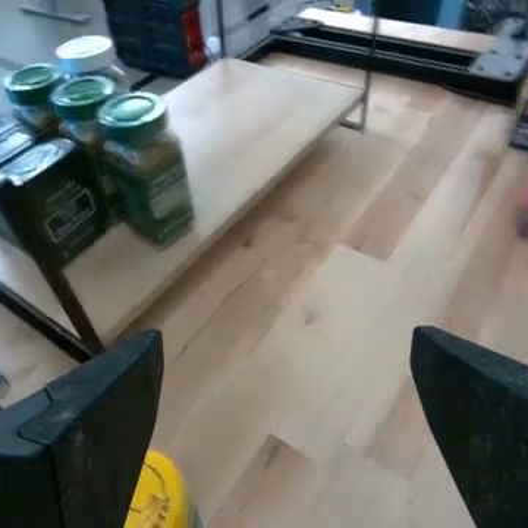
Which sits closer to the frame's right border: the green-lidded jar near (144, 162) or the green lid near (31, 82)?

the green-lidded jar

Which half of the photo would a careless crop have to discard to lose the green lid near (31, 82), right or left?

left

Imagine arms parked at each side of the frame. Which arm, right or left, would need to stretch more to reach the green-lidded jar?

right

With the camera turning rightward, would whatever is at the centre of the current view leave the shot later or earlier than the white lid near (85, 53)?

later

